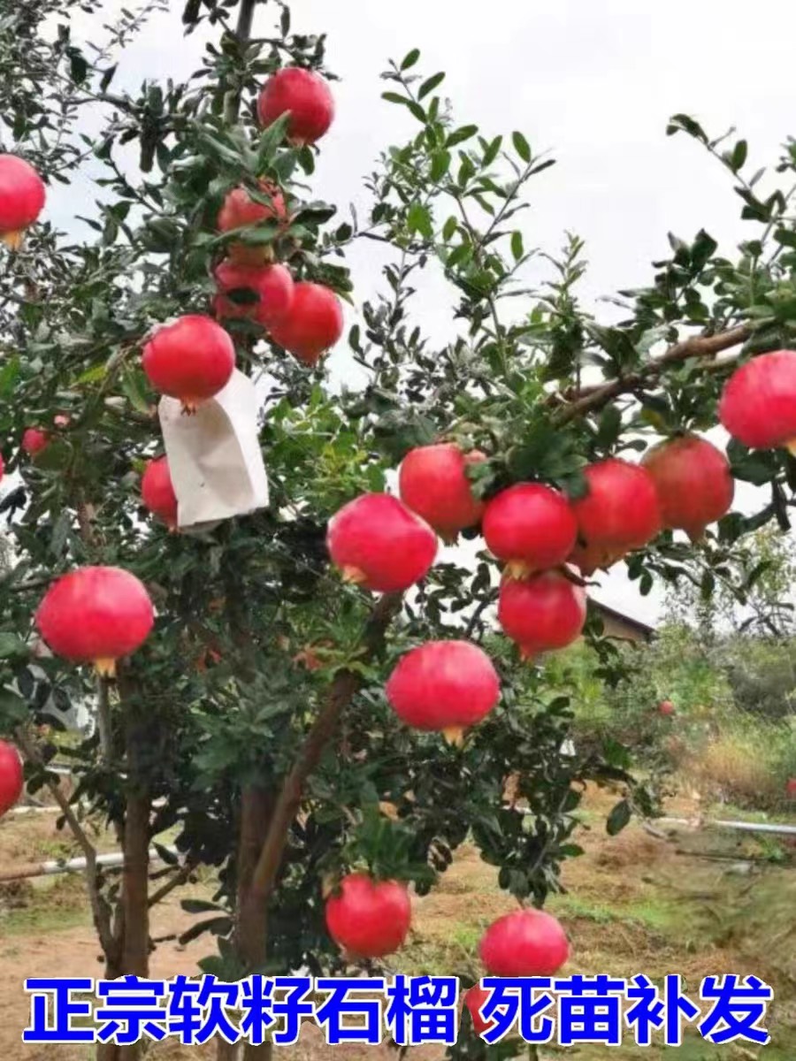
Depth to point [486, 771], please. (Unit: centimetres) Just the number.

210.3

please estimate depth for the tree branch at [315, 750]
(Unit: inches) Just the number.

70.6

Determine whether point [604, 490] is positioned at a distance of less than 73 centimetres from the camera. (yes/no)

No

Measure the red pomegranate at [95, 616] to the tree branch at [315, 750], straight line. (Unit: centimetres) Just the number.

30.6

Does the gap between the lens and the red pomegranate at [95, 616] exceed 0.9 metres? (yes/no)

Yes

